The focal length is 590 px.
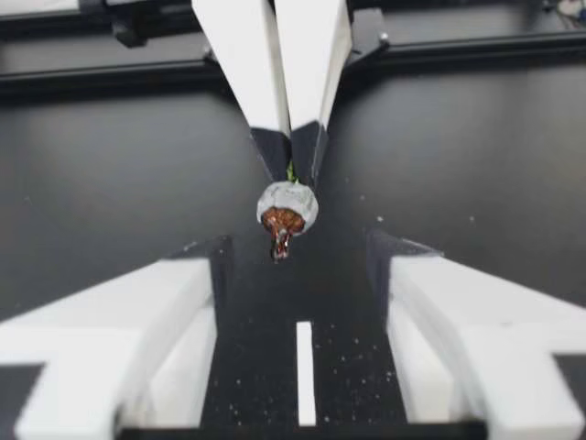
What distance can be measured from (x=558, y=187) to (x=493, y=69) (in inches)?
7.41

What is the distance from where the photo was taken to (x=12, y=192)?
50.0cm

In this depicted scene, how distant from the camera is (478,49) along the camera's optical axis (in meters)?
0.606

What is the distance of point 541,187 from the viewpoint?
457mm

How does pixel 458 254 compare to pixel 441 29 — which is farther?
pixel 441 29

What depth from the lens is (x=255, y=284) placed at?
1.324 feet

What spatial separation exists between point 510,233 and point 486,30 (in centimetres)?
32.6

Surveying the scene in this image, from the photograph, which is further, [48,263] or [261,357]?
[48,263]

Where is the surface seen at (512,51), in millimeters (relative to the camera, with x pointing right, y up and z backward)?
(209, 172, -608)

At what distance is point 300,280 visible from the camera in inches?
15.89

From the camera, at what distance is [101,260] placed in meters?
0.433

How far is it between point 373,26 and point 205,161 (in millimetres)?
250

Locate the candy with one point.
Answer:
(287,206)

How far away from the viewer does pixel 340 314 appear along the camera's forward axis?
1.242 ft

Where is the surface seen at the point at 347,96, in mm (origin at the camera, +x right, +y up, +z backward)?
(36, 118, -576)

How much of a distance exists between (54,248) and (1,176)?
12.3 centimetres

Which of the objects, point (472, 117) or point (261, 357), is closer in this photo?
point (261, 357)

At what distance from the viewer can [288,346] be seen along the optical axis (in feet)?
1.191
